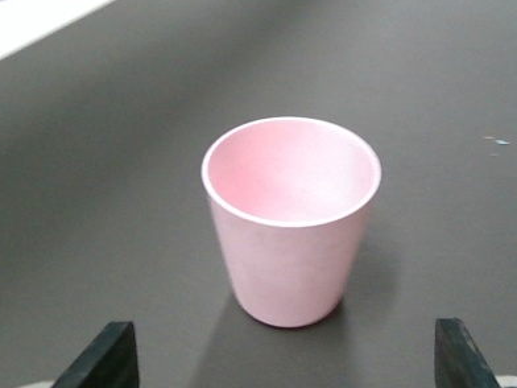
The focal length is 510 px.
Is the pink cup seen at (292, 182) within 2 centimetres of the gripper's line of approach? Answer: no
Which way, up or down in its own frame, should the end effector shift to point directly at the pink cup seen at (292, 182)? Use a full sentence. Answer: To aim directly at the pink cup seen at (292, 182), the end effector must shift, in its own frame, up.
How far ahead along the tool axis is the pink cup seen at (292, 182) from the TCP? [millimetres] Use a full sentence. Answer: To be level with the pink cup seen at (292, 182), the gripper must still advance 101 millimetres.
